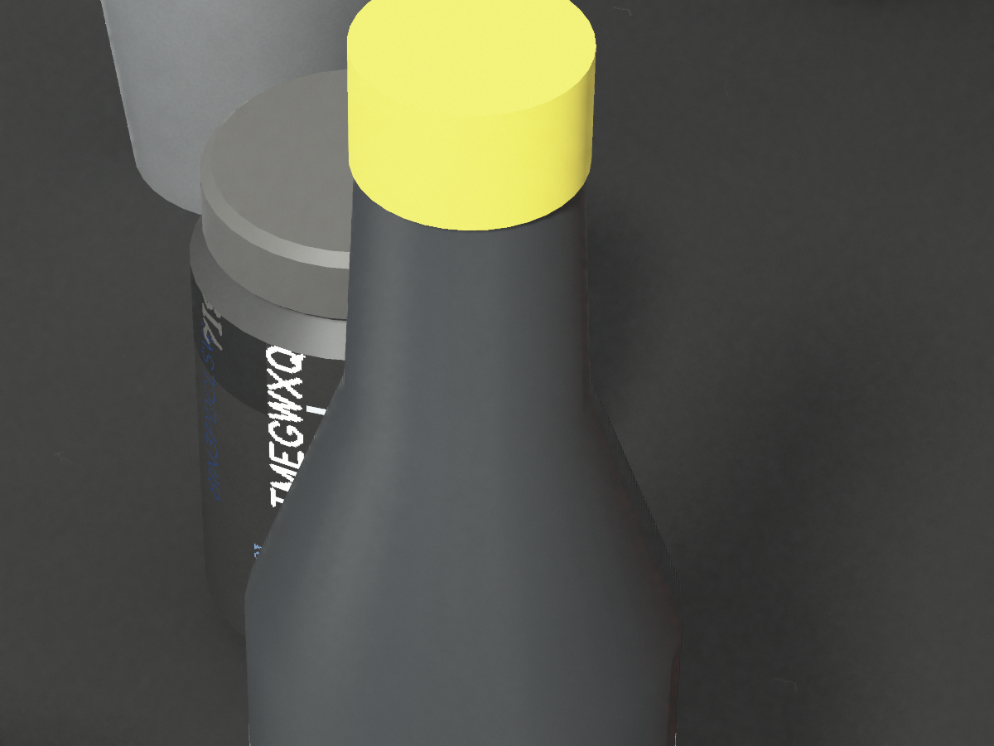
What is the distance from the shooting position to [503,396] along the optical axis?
1.523 feet

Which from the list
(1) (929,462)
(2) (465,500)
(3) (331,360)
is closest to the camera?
(2) (465,500)

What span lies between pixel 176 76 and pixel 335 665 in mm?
304

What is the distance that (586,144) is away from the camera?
0.451m

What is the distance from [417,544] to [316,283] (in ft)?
0.522

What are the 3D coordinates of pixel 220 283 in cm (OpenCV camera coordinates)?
(-4.8, -1.6, 64.6)

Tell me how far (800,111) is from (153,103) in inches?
5.83

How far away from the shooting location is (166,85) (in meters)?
0.773

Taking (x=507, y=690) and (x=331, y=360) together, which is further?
(x=331, y=360)

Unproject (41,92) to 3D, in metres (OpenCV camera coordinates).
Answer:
(-0.102, -0.063, 0.830)

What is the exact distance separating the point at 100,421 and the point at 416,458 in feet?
0.928

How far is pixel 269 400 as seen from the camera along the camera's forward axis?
64.6 centimetres

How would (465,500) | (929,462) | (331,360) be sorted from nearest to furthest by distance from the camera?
1. (465,500)
2. (331,360)
3. (929,462)

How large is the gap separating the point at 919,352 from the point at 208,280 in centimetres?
18.1

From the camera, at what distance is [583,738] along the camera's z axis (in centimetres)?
48.8

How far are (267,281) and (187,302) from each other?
0.144 metres

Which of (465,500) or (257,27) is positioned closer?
(465,500)

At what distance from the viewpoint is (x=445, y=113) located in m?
0.436

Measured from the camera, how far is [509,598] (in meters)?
0.477

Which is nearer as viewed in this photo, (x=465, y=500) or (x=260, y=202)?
(x=465, y=500)

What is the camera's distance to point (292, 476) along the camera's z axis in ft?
2.149

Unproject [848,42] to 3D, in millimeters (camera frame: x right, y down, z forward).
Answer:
(80, -75, 850)

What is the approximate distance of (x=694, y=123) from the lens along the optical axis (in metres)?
0.825
